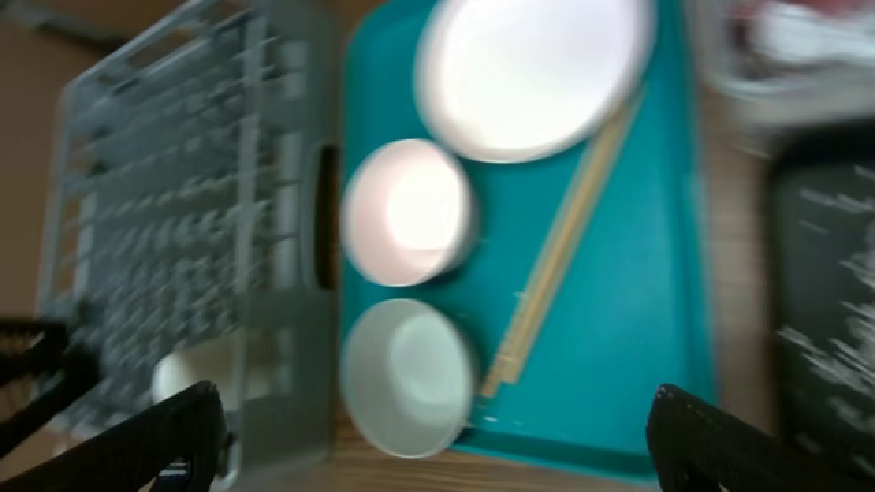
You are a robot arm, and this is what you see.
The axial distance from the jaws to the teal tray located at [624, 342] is 17.7 cm.
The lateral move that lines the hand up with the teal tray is 12.9 cm to the right.
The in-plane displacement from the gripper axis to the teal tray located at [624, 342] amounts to 12.9 cm to the right and 11.7 cm down.
